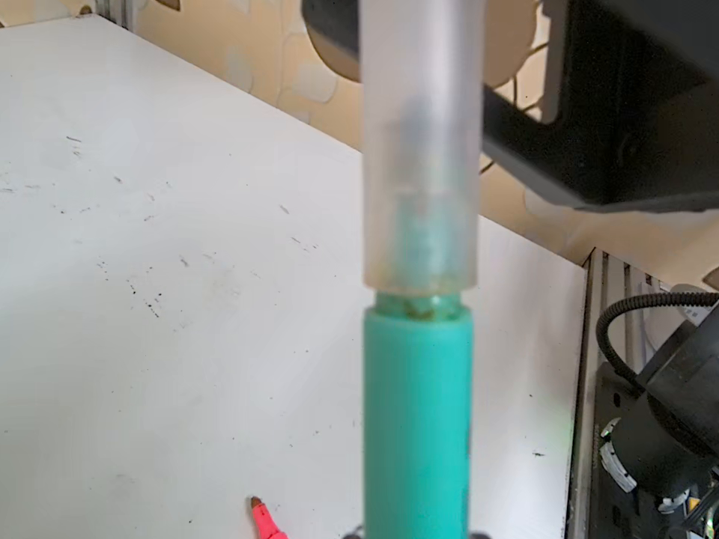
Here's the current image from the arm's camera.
In this photo, of point (48, 47) and point (99, 201), the one closer to the camera is point (99, 201).
Going straight from point (296, 370) to point (157, 204) covers 7.8 in.
When point (296, 370) and point (243, 65) are compared by camera distance, the farther is point (243, 65).
